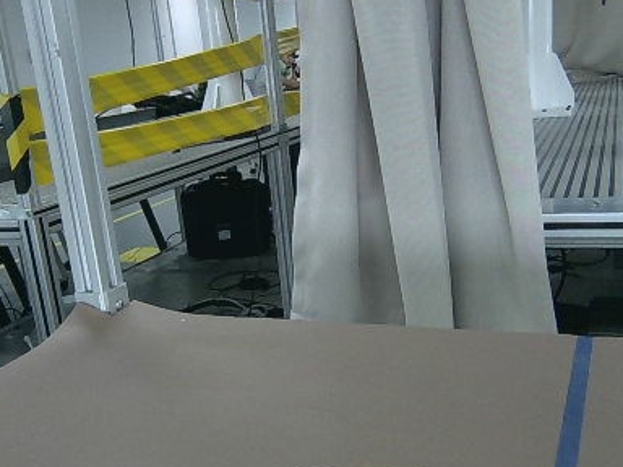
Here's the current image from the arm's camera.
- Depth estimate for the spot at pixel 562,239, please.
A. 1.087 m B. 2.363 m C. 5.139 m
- A
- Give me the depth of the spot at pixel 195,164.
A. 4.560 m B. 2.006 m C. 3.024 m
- B
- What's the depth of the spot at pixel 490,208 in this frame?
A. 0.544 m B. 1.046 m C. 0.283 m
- B
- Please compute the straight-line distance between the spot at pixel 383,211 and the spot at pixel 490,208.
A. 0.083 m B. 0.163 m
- B
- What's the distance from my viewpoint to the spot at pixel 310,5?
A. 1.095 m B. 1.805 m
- A
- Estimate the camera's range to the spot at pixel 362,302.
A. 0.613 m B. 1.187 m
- B
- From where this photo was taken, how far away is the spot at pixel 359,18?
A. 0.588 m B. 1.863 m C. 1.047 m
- C
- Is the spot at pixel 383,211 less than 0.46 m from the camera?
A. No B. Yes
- A
